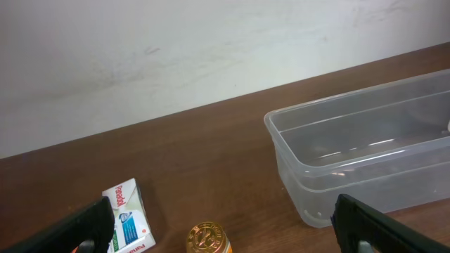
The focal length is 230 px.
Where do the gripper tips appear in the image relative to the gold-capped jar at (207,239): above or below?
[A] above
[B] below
[A] above
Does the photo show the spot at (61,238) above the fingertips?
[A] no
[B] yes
[A] no
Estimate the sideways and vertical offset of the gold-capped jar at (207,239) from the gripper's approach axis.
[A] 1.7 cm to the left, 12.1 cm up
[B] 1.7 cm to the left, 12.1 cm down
[B] 1.7 cm to the left, 12.1 cm down
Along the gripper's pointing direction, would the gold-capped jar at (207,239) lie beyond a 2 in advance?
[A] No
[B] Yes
[B] Yes
